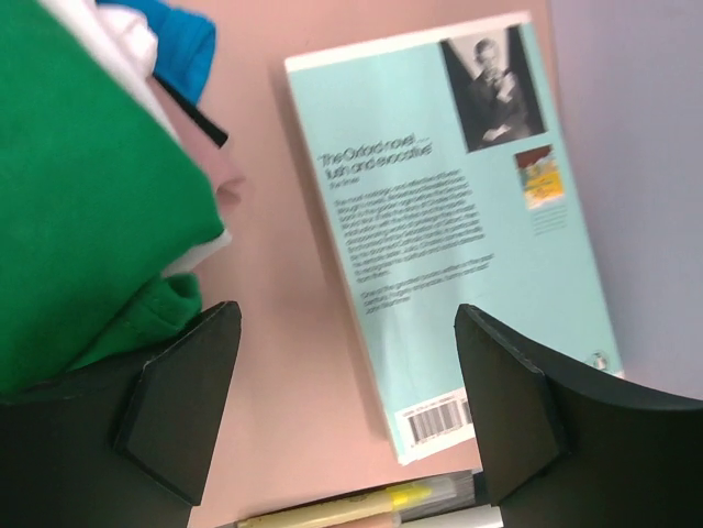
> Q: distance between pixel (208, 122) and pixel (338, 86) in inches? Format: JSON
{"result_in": 2.4}
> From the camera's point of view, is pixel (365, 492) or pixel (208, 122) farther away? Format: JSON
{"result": "pixel (365, 492)"}
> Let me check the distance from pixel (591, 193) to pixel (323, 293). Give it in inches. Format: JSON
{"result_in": 6.1}
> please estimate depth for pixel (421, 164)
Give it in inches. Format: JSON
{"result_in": 8.1}
